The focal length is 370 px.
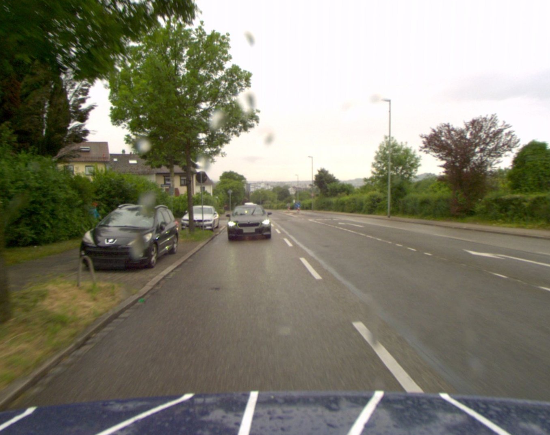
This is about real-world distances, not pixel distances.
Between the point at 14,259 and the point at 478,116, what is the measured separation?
2565 centimetres

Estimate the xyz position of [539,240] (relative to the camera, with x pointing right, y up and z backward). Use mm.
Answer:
(10249, -853, -15045)

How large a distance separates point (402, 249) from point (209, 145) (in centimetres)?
924

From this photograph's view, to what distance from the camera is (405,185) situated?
3386 cm

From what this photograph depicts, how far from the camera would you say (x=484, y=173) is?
26.1 m

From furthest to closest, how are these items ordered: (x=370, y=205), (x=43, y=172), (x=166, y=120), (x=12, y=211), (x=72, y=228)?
(x=370, y=205) > (x=166, y=120) > (x=72, y=228) > (x=43, y=172) > (x=12, y=211)

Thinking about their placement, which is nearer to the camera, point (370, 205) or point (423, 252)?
point (423, 252)

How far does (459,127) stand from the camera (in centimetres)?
2502

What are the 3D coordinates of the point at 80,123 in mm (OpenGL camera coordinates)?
(-7771, 3729, -14196)

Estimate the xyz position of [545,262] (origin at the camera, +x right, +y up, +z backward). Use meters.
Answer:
(6.74, -1.10, -9.70)

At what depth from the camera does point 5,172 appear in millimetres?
10075

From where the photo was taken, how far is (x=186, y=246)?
46.9 ft

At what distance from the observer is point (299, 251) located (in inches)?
478

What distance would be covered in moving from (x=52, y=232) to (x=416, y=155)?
30902 millimetres

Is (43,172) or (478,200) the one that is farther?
(478,200)

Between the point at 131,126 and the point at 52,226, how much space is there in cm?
551

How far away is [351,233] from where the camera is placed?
55.7ft

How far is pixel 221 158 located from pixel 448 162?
57.0 ft

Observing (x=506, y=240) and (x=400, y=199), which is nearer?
(x=506, y=240)

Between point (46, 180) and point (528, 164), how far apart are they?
23.7 meters

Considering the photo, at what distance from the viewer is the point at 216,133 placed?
16001 mm

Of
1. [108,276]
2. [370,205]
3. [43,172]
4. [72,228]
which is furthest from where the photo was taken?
[370,205]

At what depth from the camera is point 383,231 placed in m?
18.2
